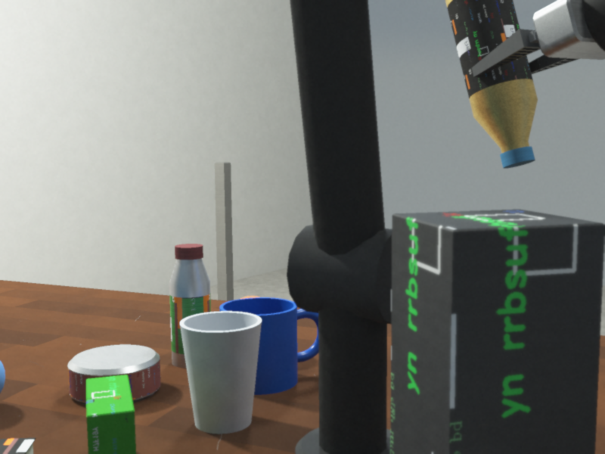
How far away does the point at (344, 336) sit from the point where this was shot? Give it in m. A rough figure will do.
about 0.44 m

Estimate depth: the can located at (116, 364). Give it in m. A rough figure will do.
about 0.64 m

Find the depth of the bottle located at (187, 293). Give it in m. A rough figure will do.
about 0.73 m

Which sits further from the lens, the point at (287, 306) or the cup located at (221, 368)?
the point at (287, 306)

